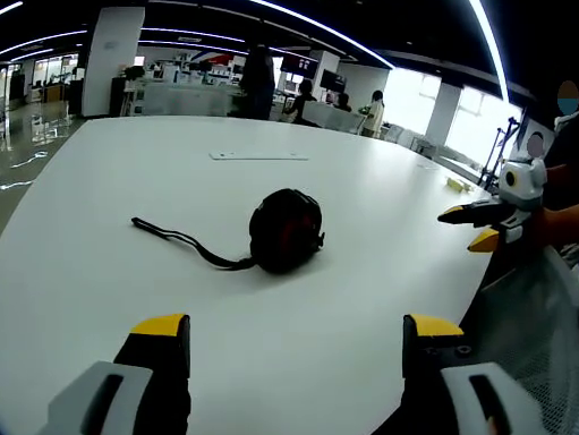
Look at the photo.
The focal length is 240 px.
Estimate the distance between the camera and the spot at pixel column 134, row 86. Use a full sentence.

The distance between the camera and the spot at pixel column 134, row 86 comes out to 240.7cm.

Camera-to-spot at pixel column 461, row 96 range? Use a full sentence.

The distance between the camera and the spot at pixel column 461, row 96 comes out to 423.0cm.

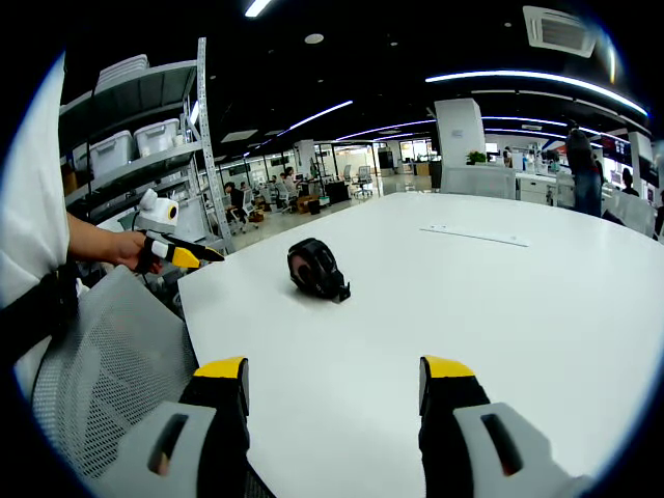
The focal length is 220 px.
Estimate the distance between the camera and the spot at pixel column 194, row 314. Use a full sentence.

The distance between the camera and the spot at pixel column 194, row 314 comes out to 34.1cm.

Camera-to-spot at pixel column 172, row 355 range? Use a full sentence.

The distance between the camera and the spot at pixel column 172, row 355 comes out to 22.2cm.

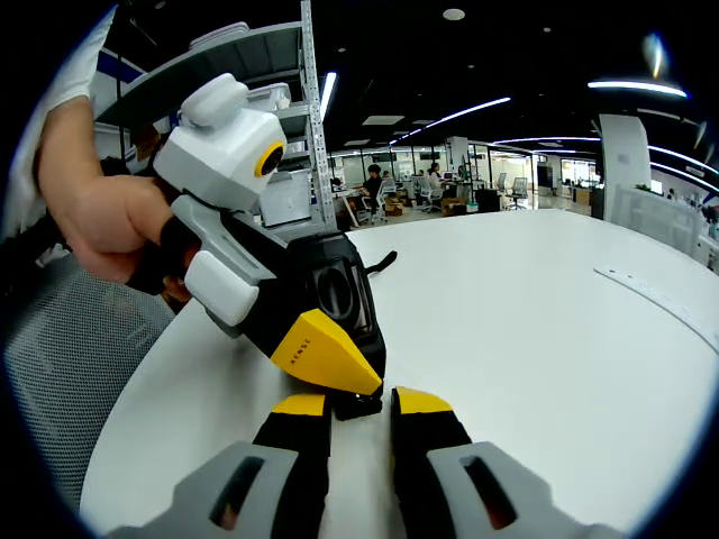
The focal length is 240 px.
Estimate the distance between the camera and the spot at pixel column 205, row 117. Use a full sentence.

The distance between the camera and the spot at pixel column 205, row 117 comes out to 8.0cm.

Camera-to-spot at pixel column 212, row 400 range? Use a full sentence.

The distance between the camera and the spot at pixel column 212, row 400 comes out to 12.4cm.

